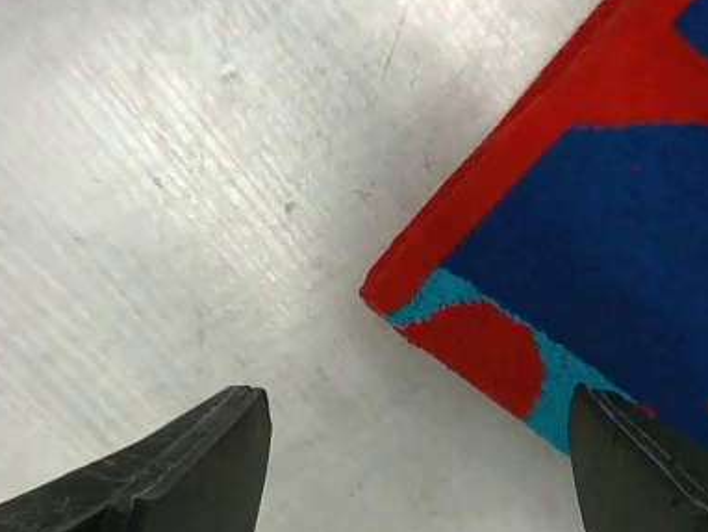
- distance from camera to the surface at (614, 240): 17.1 centimeters
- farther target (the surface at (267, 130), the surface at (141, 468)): the surface at (267, 130)
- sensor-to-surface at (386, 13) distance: 18.7 centimeters
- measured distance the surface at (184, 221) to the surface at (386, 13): 7.7 centimeters
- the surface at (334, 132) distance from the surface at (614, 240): 7.7 centimeters
